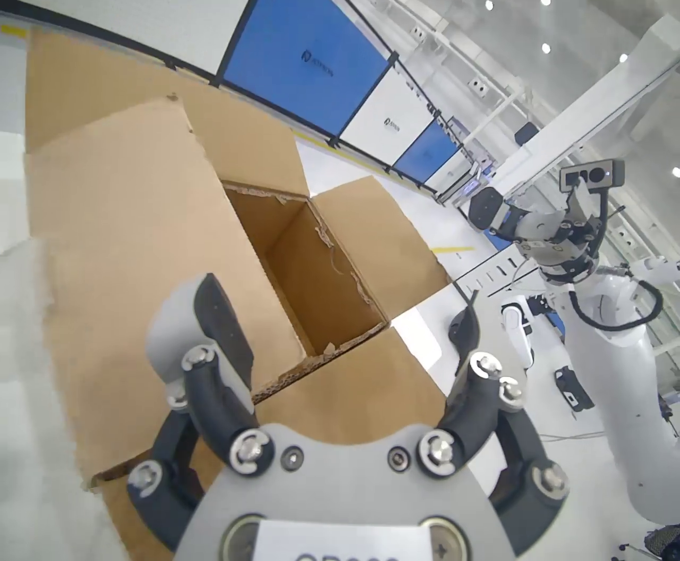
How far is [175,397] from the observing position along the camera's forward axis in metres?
0.075

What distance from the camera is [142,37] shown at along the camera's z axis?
4.836 ft

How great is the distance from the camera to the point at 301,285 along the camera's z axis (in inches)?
17.23

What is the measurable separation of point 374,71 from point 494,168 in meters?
5.151

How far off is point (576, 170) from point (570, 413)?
4254 millimetres

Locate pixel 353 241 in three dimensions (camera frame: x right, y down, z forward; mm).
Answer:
(10, -60, 386)

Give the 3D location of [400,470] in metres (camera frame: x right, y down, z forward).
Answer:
(0.012, 0.044, 0.057)

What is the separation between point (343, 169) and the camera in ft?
9.591

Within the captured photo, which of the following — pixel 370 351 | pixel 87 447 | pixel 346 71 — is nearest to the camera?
pixel 87 447

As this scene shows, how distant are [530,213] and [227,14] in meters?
2.385

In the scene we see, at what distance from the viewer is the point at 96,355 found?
13.2 centimetres

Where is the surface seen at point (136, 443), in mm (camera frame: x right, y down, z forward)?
(-110, 85, 124)

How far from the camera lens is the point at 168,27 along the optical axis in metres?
1.498

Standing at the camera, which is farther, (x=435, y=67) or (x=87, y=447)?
(x=435, y=67)

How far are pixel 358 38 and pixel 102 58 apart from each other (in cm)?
272.5

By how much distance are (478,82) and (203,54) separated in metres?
6.431

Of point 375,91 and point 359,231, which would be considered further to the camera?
point 375,91

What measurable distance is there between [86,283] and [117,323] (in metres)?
0.032

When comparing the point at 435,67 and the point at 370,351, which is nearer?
the point at 370,351

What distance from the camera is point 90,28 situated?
4.261ft

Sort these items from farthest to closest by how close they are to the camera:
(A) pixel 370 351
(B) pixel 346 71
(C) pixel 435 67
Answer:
(C) pixel 435 67 → (B) pixel 346 71 → (A) pixel 370 351

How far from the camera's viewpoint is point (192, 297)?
86mm

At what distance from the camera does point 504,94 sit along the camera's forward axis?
5.696 m
